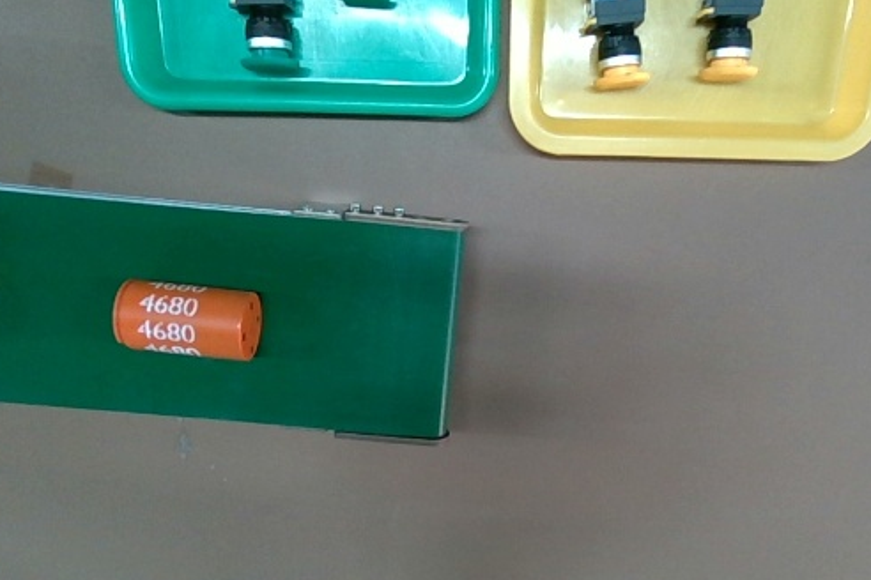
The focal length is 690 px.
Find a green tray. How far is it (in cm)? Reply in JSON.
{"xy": [422, 57], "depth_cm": 47.9}
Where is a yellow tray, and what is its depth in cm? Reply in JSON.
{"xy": [827, 30], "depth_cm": 48.0}
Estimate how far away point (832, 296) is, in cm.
54.1
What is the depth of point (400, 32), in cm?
47.4
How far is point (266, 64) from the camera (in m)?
0.46
